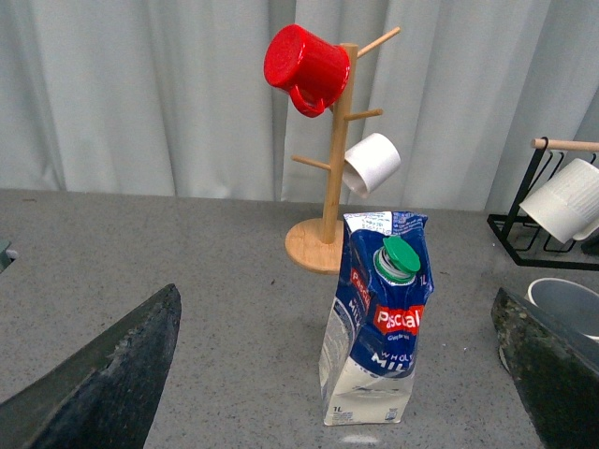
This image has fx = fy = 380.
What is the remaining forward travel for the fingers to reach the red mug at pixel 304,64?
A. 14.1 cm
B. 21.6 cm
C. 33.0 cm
C
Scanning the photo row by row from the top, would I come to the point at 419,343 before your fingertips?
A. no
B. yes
A
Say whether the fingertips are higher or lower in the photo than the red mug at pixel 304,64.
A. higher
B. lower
B
